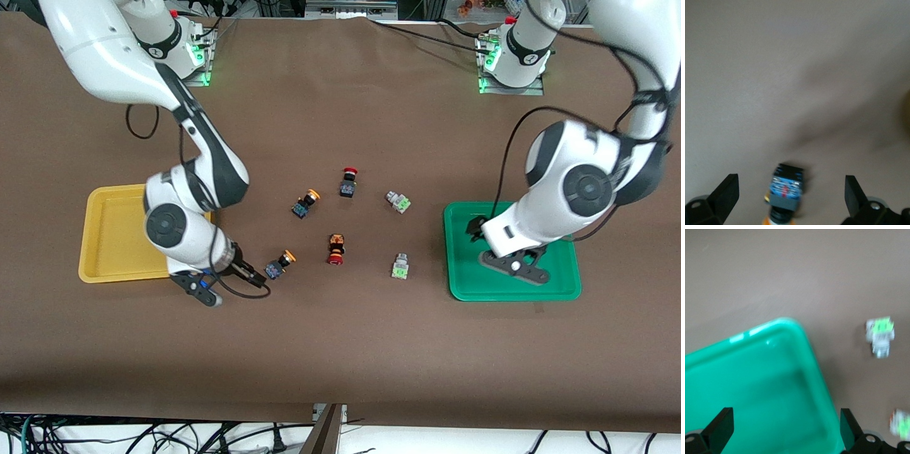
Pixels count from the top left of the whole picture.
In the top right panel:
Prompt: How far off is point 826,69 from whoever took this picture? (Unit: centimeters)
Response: 19.6

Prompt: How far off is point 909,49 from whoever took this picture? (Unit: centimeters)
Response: 17.8

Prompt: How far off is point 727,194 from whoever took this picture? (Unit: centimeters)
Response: 13.1

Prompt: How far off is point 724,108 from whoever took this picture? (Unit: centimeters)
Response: 22.4

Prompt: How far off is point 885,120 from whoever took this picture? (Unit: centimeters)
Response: 19.5

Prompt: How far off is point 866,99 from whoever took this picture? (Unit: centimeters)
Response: 19.5

